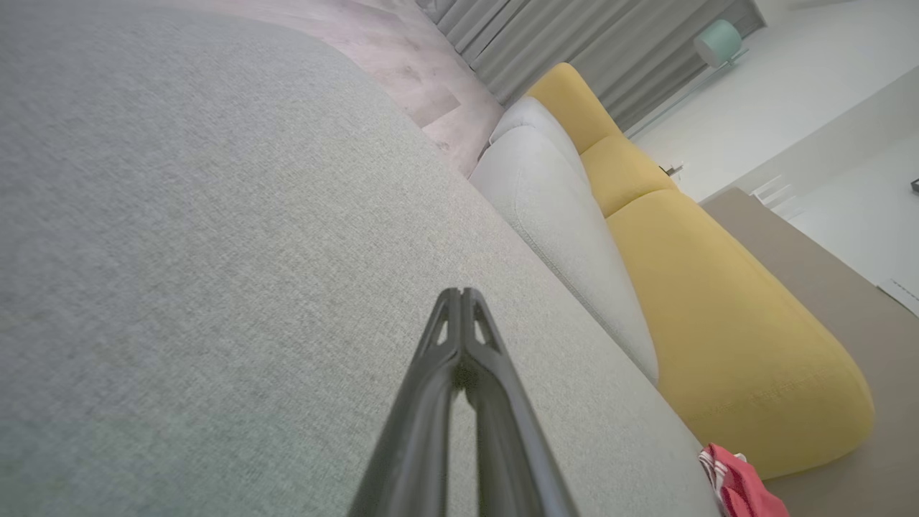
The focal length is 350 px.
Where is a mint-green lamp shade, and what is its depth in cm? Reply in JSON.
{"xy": [721, 43], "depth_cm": 242.2}
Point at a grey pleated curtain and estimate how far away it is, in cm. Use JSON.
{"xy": [575, 49], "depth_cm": 304.7}
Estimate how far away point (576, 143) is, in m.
2.609
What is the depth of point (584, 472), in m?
0.252
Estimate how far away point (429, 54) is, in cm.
234.4
